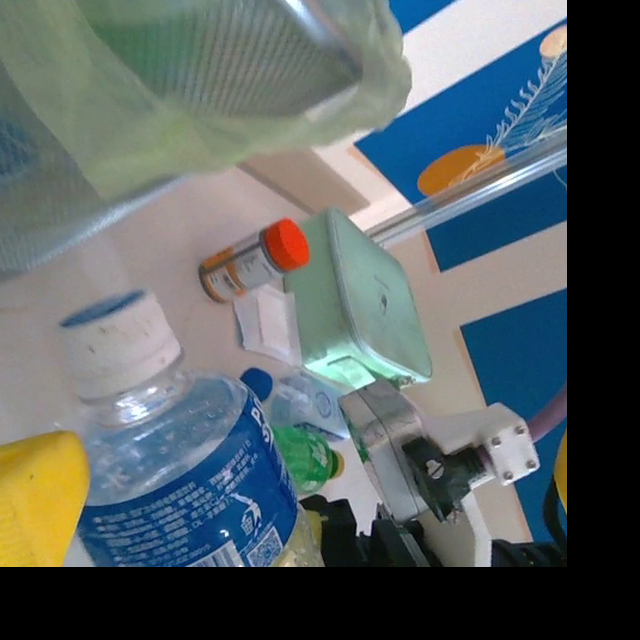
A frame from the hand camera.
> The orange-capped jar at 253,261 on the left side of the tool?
Yes.
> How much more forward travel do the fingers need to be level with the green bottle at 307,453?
9.7 inches.
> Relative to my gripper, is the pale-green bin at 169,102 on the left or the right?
Left.
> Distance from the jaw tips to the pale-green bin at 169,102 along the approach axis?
4.0 inches.
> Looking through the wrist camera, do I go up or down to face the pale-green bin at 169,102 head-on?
Up.
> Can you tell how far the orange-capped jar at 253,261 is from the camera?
18.2 inches.
